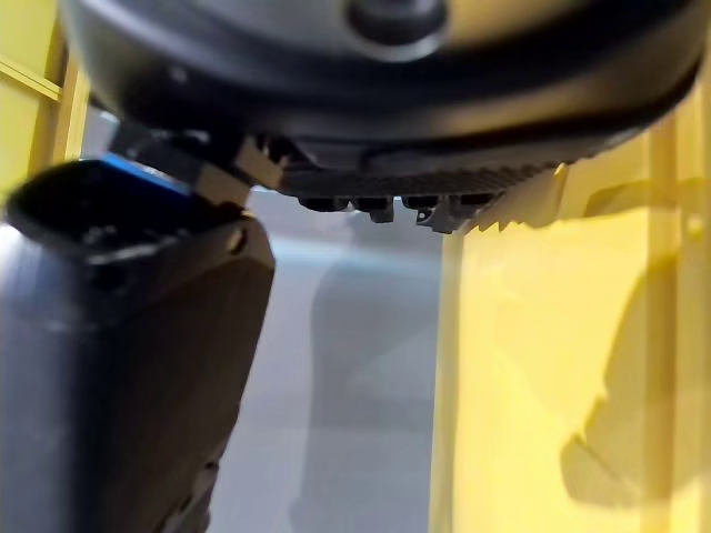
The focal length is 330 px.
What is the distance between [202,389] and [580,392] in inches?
4.28

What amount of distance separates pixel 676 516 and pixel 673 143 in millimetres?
112

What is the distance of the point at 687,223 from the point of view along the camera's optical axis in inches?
3.92

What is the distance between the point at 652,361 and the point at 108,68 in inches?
4.82

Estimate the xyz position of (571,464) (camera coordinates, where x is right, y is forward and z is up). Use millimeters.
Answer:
(68, 110, -63)

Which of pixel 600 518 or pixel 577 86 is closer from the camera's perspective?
pixel 577 86

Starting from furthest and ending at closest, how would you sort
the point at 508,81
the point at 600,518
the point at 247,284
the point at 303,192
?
1. the point at 600,518
2. the point at 303,192
3. the point at 247,284
4. the point at 508,81

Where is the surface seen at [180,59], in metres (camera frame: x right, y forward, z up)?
(-0.023, 0.042, 0.027)

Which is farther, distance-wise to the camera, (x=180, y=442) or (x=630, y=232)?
(x=630, y=232)

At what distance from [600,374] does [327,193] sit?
94 millimetres

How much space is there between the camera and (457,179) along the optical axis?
0.076 m

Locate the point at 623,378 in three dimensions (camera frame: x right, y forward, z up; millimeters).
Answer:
(70, 90, -28)

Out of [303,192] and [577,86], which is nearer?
[577,86]

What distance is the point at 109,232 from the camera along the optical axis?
0.042m

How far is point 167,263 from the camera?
46mm

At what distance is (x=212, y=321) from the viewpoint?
0.059 metres

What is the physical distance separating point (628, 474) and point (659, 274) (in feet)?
0.175

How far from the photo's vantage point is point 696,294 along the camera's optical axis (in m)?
0.096

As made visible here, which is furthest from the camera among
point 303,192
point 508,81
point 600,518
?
point 600,518

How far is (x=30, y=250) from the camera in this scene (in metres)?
0.037

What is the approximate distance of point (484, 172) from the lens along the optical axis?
6.8cm

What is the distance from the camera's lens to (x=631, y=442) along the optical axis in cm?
8.7

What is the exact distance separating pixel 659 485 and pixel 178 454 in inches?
4.31
